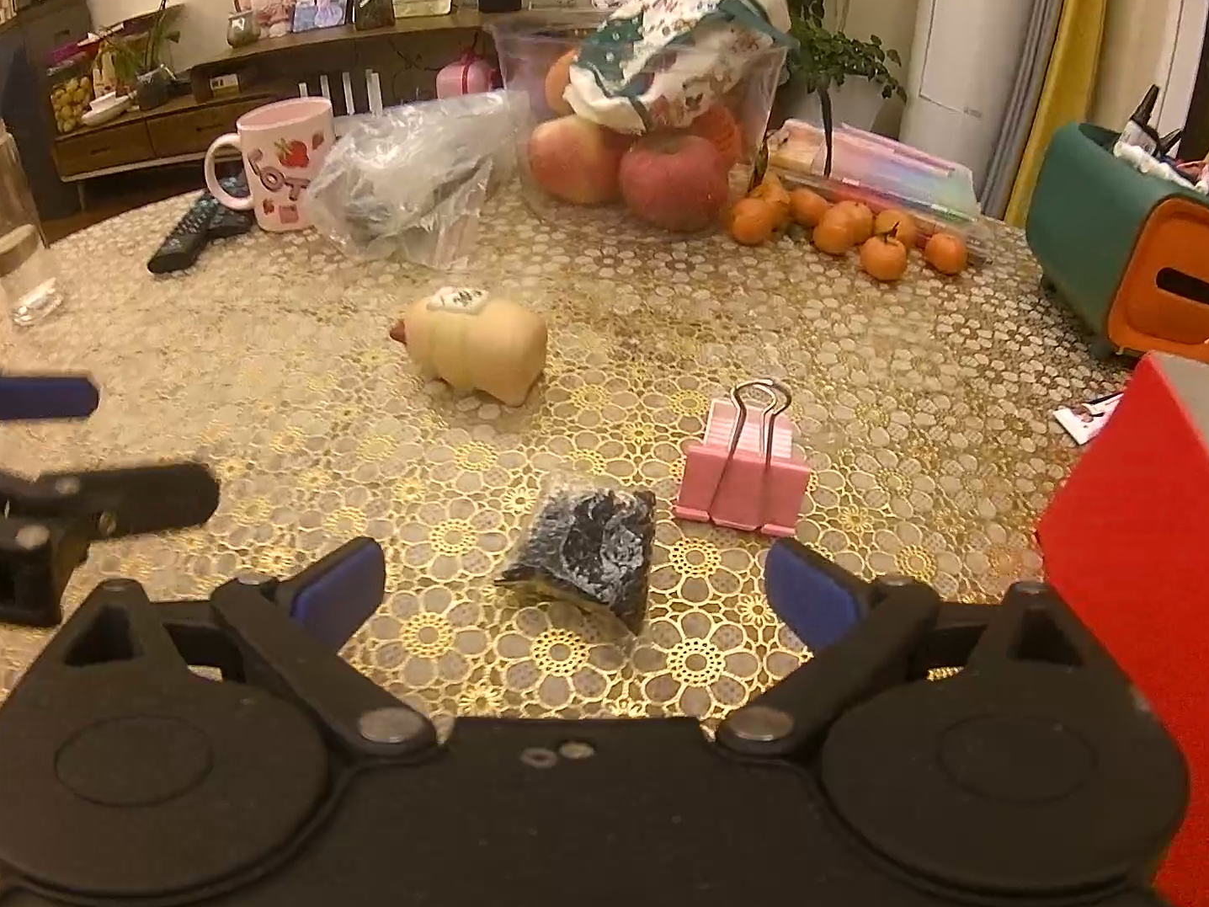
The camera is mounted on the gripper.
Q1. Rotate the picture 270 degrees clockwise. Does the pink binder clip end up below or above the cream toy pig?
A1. above

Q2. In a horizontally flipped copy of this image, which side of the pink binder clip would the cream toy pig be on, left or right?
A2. right

